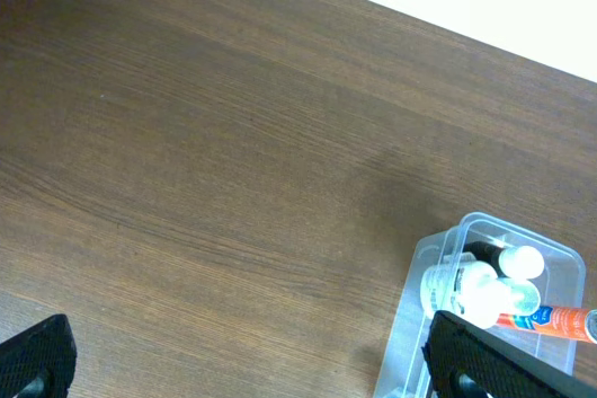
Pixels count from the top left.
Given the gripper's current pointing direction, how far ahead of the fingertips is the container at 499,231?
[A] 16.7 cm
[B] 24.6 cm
[B] 24.6 cm
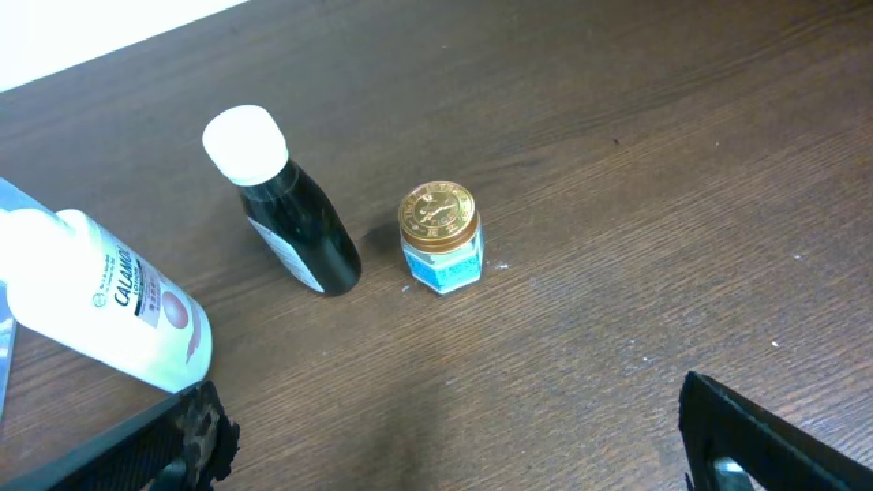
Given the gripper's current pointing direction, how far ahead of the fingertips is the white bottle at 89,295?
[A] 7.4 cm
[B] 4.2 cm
[A] 7.4 cm
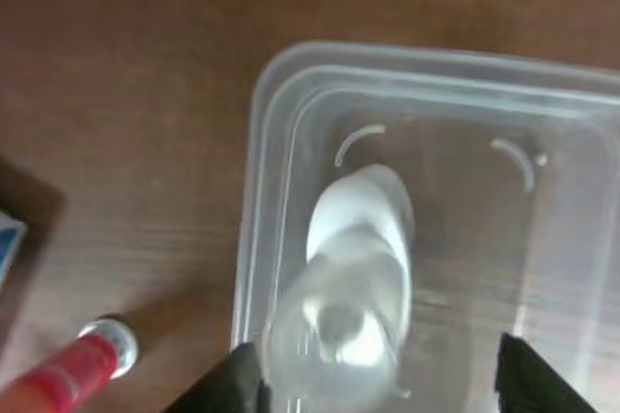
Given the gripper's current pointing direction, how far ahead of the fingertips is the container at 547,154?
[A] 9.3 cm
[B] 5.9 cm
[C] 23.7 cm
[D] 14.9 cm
[D] 14.9 cm
